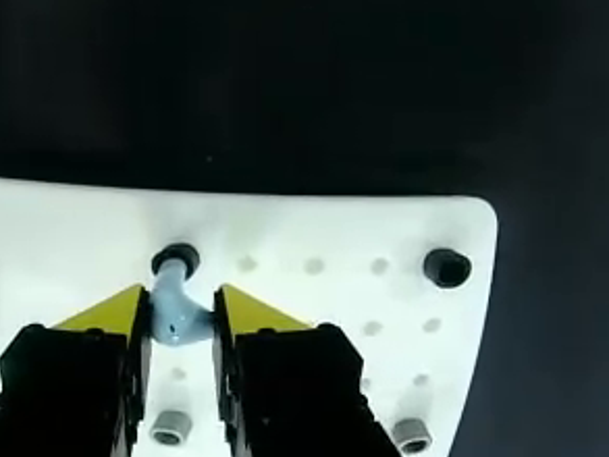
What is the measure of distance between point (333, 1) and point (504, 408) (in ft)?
0.526

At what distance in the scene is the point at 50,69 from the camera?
4.89 inches

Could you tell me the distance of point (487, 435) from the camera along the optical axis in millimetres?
152

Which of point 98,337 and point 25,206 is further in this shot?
point 25,206

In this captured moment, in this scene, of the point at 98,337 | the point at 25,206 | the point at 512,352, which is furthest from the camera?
the point at 512,352

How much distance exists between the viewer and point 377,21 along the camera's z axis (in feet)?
0.417

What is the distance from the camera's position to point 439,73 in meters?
0.130

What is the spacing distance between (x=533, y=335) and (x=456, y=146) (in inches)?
3.05

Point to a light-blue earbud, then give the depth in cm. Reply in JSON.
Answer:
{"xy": [173, 300], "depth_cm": 9.8}

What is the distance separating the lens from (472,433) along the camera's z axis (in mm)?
151

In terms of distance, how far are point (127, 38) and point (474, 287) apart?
0.141 m

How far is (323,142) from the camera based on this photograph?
132 millimetres

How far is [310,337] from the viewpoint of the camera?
8.9cm

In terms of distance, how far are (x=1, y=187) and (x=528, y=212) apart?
7.14 inches

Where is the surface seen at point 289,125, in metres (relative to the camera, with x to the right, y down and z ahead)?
(-0.004, -0.031, 0.131)

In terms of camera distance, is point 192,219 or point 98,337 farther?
point 192,219

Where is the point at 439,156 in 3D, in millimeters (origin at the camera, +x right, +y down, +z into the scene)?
(43, -21, 134)

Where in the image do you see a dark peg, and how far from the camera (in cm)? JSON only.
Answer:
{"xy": [447, 266], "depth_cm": 12.5}

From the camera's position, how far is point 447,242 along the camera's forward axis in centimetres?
13.5
